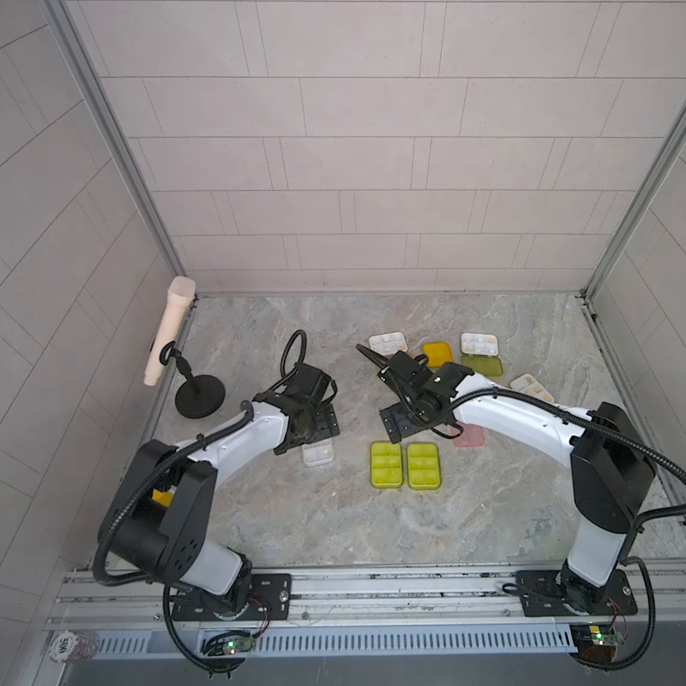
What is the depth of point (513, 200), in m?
1.044
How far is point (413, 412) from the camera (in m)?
0.648
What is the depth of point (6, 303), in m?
0.649
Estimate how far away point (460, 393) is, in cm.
59.6
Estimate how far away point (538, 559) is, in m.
0.791
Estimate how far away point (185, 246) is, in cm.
113.5
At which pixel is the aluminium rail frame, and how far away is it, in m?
(324, 598), 0.743 m
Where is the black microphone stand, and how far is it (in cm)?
(202, 393), 101.3 cm
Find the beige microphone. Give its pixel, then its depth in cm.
(182, 290), 79.4 cm
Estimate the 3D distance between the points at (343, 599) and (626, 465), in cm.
53.5
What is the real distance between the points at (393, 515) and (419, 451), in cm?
14.5
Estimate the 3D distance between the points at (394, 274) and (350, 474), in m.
0.576
